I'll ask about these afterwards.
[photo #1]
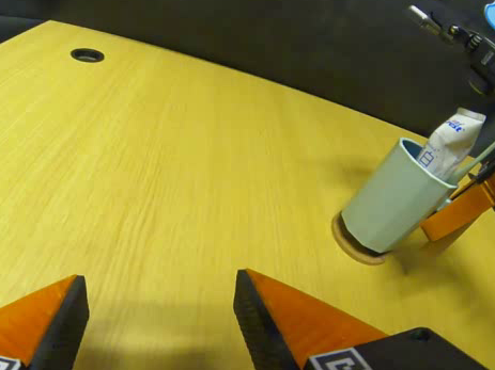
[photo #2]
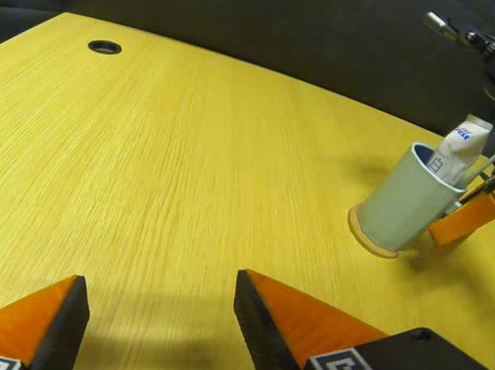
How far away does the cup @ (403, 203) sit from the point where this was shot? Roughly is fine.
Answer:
29 cm
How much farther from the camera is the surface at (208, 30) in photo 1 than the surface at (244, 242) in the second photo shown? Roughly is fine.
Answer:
26 cm
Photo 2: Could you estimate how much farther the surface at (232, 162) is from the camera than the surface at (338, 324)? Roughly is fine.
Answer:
23 cm
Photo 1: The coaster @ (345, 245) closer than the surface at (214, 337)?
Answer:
No
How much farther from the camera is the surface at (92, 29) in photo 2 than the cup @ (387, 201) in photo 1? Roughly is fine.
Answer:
17 cm
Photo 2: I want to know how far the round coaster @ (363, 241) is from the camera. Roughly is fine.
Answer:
33 cm
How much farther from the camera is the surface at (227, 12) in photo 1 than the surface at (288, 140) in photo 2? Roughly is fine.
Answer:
9 cm
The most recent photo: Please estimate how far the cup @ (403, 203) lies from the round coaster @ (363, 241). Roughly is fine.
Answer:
6 cm
